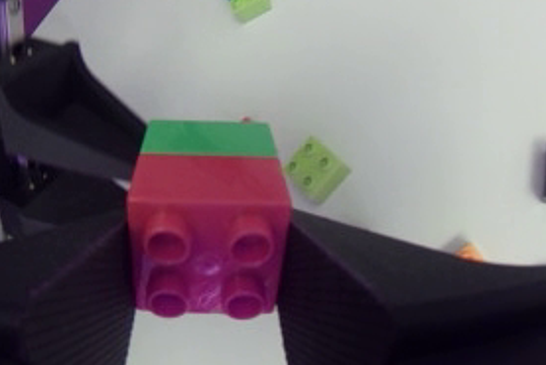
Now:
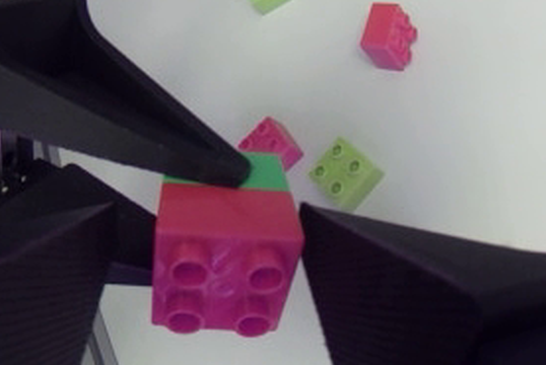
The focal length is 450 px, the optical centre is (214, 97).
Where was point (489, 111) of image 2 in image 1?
[447, 115]
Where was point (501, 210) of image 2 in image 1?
[456, 202]
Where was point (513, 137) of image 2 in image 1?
[468, 138]
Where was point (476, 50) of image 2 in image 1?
[436, 60]
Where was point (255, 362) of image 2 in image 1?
[233, 341]
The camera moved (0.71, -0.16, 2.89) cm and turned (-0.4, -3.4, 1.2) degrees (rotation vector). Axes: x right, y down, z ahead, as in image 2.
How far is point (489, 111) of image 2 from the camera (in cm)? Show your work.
In image 1: (447, 115)
Lens distortion: too large to triangulate
Depth by eye ≈ 21.8 cm
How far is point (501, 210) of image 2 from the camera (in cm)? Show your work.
In image 1: (456, 202)
Lens distortion: too large to triangulate
Depth by eye ≈ 19.4 cm
